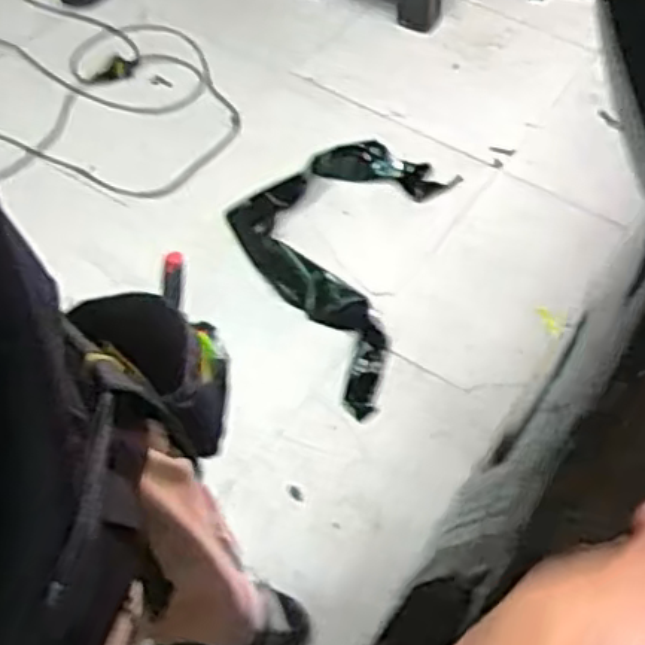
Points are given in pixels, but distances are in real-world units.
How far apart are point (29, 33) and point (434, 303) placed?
4.214ft

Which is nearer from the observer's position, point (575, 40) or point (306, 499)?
point (306, 499)

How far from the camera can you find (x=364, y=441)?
1.601m

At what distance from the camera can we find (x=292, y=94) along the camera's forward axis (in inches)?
85.61

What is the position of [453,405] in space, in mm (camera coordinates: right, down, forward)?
(243, 154, 1648)

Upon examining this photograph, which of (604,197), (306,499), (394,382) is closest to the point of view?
(306,499)

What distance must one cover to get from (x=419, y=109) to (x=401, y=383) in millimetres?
804

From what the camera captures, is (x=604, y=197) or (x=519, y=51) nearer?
(x=604, y=197)

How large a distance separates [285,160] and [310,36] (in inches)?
18.84

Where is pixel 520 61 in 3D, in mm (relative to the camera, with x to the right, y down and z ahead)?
(533, -702, 2340)

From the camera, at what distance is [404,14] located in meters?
2.423

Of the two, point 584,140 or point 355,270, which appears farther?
point 584,140

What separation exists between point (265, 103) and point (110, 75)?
39.8 cm

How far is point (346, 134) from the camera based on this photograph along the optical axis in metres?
2.061

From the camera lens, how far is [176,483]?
2.189 ft

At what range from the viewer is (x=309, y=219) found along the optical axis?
6.291ft

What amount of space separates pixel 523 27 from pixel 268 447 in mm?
1474

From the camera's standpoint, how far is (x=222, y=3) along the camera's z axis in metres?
2.404

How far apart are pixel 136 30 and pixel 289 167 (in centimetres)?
62.5

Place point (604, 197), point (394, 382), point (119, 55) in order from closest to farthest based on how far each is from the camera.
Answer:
1. point (394, 382)
2. point (604, 197)
3. point (119, 55)

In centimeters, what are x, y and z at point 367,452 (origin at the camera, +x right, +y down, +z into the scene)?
(8.0, 22.8, 158.8)

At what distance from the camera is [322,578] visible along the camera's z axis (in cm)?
142.6

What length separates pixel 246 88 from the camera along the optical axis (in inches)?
85.73
